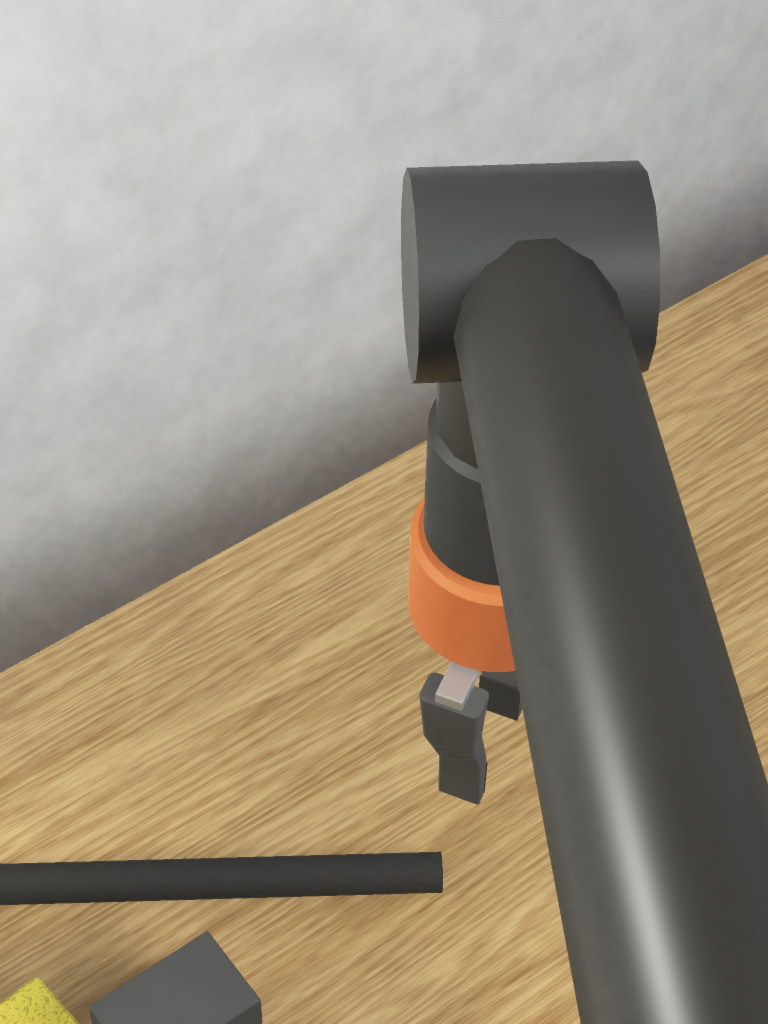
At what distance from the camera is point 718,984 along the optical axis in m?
0.387

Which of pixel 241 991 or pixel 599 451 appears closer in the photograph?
pixel 599 451

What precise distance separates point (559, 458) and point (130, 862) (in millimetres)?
744

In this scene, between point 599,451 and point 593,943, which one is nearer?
point 593,943

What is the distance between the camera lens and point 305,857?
1.202 meters

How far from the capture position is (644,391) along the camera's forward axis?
1.837 ft

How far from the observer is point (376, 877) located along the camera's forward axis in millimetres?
1194

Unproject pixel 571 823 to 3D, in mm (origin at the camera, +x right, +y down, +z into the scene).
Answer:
(42, 69, 436)

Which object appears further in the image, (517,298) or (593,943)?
(517,298)

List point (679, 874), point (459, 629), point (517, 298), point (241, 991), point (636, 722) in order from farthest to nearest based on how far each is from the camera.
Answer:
point (241, 991)
point (459, 629)
point (517, 298)
point (636, 722)
point (679, 874)

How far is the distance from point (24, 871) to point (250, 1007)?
0.649 ft

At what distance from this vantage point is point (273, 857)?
120.2 centimetres

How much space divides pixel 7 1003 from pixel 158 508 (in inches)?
23.78

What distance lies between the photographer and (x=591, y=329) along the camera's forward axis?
1.853 feet

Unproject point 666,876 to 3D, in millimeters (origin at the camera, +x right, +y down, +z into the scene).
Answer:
(59, 76, 409)

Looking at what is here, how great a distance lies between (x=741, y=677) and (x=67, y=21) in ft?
2.037

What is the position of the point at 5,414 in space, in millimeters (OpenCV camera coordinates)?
(-283, -73, 1467)

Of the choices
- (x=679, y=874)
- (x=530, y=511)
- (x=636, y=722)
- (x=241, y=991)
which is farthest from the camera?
(x=241, y=991)

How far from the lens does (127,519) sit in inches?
64.65

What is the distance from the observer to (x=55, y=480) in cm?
155.2

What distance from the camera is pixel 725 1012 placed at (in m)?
0.382

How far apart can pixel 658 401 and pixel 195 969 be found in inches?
24.32

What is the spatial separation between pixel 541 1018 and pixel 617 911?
78.3 cm
